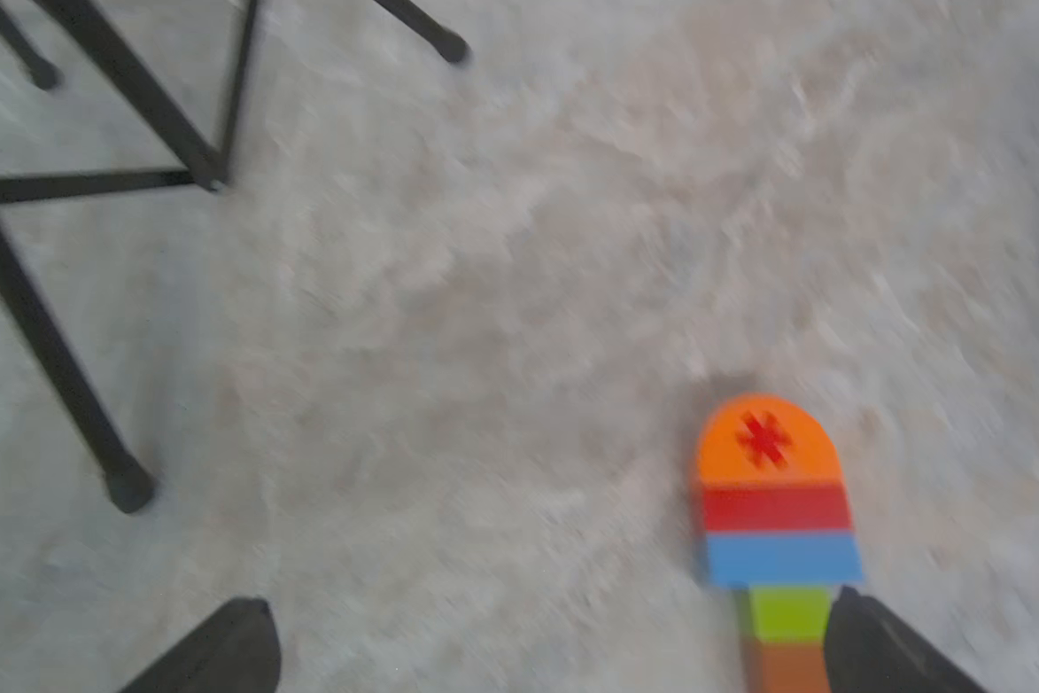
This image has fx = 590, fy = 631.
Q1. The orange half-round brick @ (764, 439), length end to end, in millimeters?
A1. Around 59 mm long.

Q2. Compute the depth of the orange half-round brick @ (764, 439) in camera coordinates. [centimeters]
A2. Estimated at 27.6 cm.

